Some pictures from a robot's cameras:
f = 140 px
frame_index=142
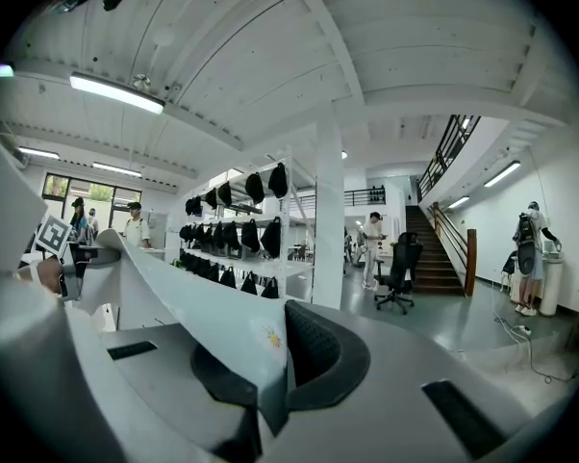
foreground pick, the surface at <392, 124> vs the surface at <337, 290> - the surface at <337, 290>
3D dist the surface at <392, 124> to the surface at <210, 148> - 5.95 m
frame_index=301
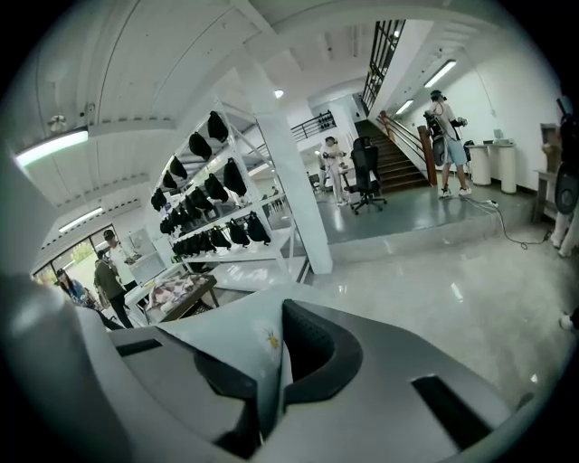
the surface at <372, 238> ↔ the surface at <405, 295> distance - 0.66 m
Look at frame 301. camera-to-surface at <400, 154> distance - 2.71 m
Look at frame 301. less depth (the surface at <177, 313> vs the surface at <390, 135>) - the surface at <177, 313>
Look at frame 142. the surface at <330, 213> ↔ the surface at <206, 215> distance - 5.17 m
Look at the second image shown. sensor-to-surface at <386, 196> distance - 2.36 m
